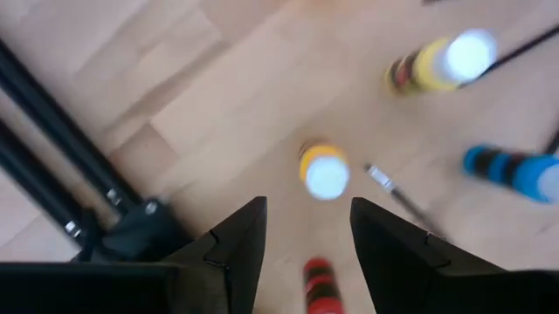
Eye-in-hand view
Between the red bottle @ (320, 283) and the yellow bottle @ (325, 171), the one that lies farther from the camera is the red bottle.
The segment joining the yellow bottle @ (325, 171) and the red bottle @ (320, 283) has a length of 5 inches.
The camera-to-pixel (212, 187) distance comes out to 11 inches.
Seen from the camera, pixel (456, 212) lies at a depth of 11 inches.
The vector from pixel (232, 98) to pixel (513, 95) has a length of 10 inches.
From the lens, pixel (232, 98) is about 10 inches away.
